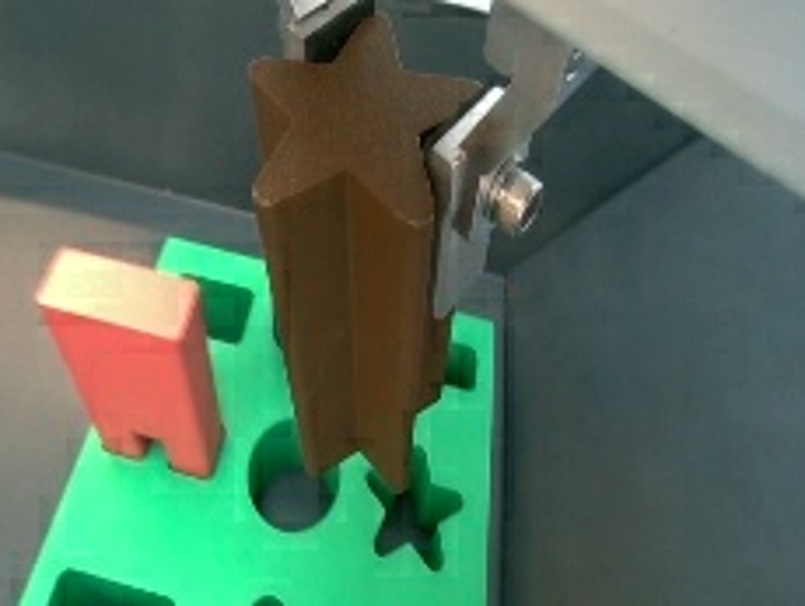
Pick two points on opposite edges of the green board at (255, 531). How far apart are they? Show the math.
Actual size ≈ 22.8 cm
Endpoints: (71, 482), (484, 592)
Size in the image = √((484 − 71)² + (592 − 482)²) = 427 px
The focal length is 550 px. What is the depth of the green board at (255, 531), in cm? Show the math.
Distance from the camera = focal length × actual size / size in the image = 550 × 22.8 / 427 = 29.4 cm
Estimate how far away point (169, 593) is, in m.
0.28
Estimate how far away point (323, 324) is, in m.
0.14
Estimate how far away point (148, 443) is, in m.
0.31
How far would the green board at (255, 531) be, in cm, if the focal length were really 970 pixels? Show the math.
Distance from the camera = focal length × actual size / size in the image = 970 × 22.8 / 427 = 51.8 cm
